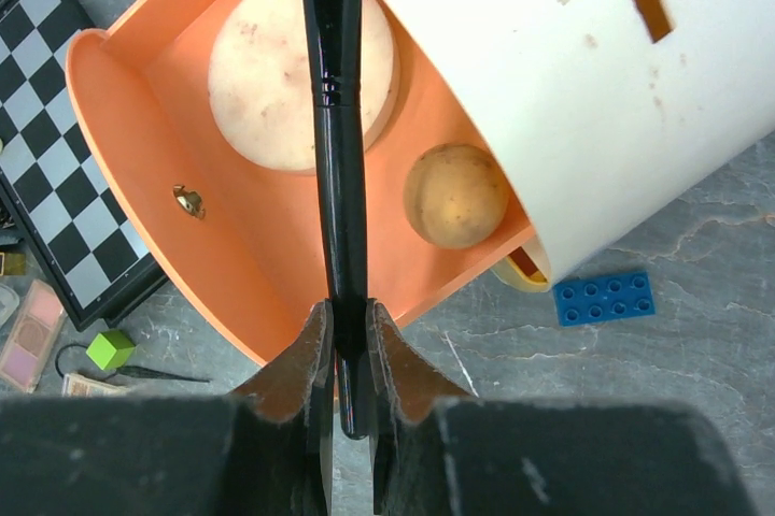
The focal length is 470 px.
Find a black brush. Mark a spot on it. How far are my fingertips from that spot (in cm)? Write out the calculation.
Where the fingertips would meet: pixel (352, 312), depth ≈ 15.0 cm
Black brush: pixel (333, 161), depth ≈ 12.7 cm
Forward = object depth - fingertip depth = 12.7 - 15.0 = -2.3 cm
Right of the fingertips ≈ -0.5 cm
Down from the fingertips ≈ -4.3 cm
Total distance = √(forward² + right² + down²) = √((-2.3)² + (-0.5)² + (-4.3)²) = 4.9 cm
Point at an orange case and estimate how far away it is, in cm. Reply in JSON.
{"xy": [129, 140], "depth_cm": 18.3}
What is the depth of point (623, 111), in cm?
13.7
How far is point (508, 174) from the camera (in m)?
0.138
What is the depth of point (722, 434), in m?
0.322
